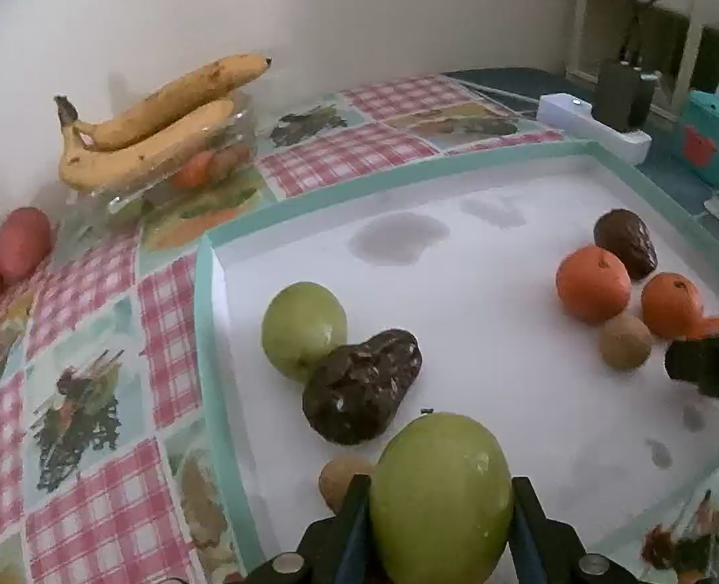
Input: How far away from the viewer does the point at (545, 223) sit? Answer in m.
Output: 0.250 metres.
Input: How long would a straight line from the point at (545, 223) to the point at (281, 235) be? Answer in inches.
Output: 6.8 inches.
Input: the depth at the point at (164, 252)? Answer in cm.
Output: 28.9 centimetres.
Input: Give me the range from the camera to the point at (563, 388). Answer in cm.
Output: 16.7 centimetres.
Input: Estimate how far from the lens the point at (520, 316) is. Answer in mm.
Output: 199 millimetres.
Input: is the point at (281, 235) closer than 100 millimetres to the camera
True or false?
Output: False.
